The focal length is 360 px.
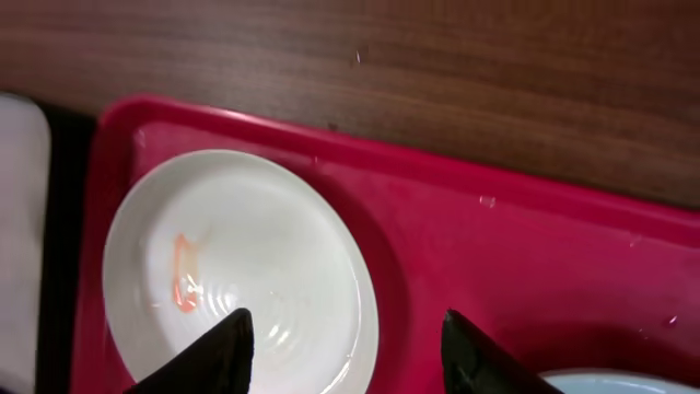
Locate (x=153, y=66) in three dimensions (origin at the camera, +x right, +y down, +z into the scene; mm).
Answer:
(-126, -85, 230)

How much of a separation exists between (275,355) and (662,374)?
0.654 ft

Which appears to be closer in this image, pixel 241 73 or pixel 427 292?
pixel 427 292

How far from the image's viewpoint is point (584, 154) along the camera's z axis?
6.55 inches

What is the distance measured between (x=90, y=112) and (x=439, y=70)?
0.238m

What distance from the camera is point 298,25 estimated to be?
0.200 meters

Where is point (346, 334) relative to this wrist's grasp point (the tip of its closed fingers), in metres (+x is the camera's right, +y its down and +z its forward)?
(0.000, 0.045, 0.108)

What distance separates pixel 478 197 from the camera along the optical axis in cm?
17.9

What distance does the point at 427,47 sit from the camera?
182 millimetres

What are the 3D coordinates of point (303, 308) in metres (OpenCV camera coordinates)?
(-0.026, 0.067, 0.210)

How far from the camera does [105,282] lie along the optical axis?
0.238 meters

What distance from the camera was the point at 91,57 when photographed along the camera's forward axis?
0.244 m

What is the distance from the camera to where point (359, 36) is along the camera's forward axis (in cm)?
19.1

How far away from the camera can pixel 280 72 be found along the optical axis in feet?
0.676

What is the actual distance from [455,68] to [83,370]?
322 millimetres

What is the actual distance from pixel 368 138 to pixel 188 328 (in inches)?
6.87

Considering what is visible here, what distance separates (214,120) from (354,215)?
0.099 m

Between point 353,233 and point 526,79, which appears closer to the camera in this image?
point 526,79

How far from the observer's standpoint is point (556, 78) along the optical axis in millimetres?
167

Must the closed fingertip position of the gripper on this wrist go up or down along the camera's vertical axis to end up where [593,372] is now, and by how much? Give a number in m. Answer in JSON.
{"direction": "down", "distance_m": 0.042}

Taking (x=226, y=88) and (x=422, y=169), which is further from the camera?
(x=226, y=88)

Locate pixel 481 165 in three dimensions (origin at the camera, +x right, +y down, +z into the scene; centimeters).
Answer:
(6.2, -1.4, 16.4)

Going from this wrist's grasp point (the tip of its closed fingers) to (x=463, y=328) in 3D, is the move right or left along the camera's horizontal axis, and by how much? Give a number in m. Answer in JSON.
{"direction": "right", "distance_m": 0.026}

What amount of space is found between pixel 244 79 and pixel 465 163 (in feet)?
0.450

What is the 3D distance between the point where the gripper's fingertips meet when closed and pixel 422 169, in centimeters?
10.1
